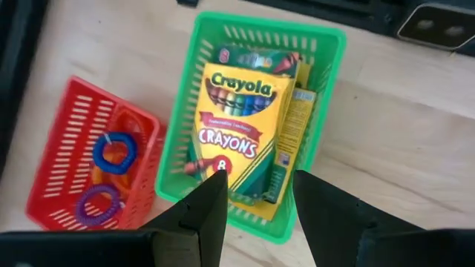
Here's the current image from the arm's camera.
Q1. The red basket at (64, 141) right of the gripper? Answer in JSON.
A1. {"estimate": false}

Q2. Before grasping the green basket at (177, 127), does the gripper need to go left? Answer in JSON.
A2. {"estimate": true}

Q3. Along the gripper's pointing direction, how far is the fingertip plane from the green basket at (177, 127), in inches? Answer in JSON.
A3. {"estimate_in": 3.3}

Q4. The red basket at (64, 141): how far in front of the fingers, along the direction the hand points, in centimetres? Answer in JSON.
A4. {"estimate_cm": 13.1}

